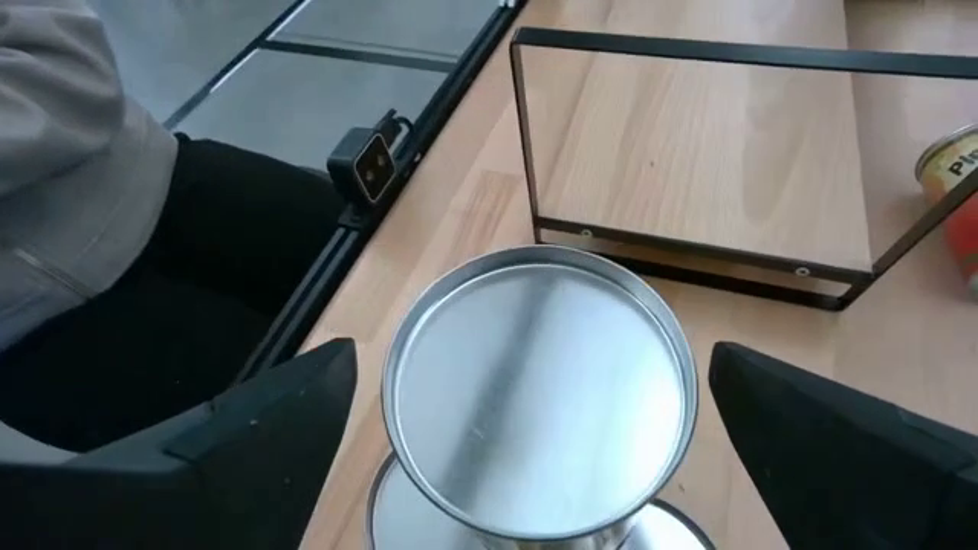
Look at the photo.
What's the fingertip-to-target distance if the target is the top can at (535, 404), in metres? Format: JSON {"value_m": 0.011}
